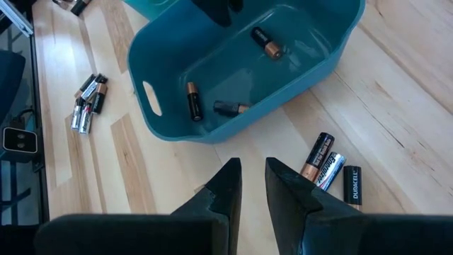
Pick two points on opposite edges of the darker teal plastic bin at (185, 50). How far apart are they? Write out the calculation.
True size ~ 20.4 cm
Opposite edges: (130, 71), (332, 71)
Size in the image = 332 - 130 = 202 px
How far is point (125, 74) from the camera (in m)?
0.366
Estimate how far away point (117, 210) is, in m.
0.293
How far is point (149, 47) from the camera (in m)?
0.261
